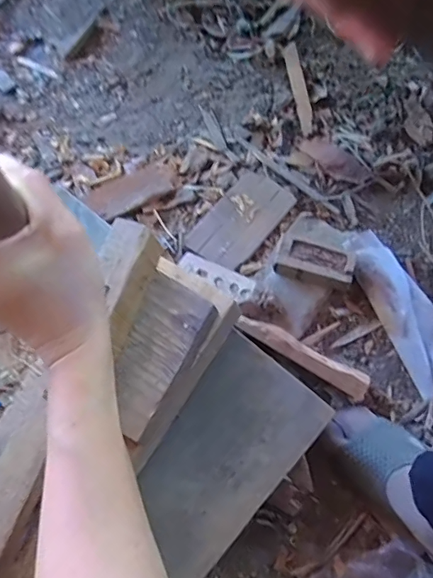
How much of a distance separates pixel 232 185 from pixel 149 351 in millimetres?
363

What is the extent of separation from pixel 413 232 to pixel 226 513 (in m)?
0.462

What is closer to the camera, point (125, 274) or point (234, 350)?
point (125, 274)

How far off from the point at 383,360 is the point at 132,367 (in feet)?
1.177

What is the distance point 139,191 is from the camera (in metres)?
0.736

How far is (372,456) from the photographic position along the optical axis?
54.4 centimetres

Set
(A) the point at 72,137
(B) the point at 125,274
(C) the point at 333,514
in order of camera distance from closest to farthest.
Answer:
(B) the point at 125,274 → (C) the point at 333,514 → (A) the point at 72,137

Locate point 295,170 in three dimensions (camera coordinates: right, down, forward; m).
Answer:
(0.126, -0.188, 0.719)

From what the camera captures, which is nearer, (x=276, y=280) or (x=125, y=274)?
(x=125, y=274)

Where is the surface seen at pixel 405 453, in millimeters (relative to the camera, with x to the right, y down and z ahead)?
(213, 185, 536)

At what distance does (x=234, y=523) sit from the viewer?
0.467 metres

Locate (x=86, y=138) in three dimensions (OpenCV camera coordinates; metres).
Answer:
(-0.228, -0.265, 0.805)

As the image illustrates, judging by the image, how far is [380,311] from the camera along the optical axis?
2.074ft

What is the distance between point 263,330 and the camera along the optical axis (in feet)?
1.925

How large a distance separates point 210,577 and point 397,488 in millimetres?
238

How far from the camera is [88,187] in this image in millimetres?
752

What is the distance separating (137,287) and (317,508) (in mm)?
360

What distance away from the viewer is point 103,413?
24.8cm

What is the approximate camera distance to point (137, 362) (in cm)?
43.6

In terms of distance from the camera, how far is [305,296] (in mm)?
625

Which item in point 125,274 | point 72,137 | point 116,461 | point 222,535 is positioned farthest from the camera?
point 72,137

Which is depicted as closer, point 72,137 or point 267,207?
point 267,207
